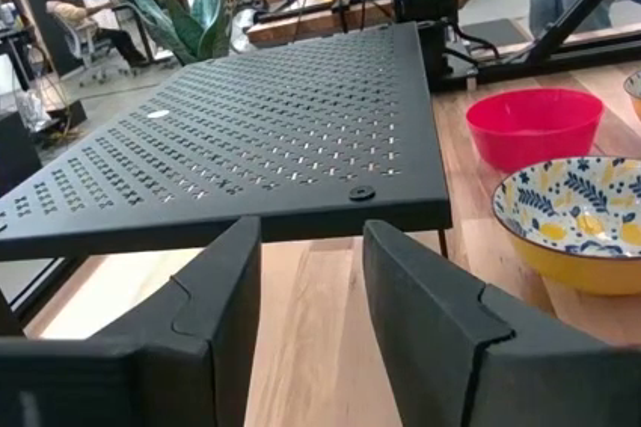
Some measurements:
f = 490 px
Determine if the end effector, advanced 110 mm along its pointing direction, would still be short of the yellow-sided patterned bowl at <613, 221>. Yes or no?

yes

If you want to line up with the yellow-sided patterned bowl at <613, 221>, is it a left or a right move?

right

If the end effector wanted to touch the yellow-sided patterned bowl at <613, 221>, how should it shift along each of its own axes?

right 224 mm; down 100 mm; forward 208 mm

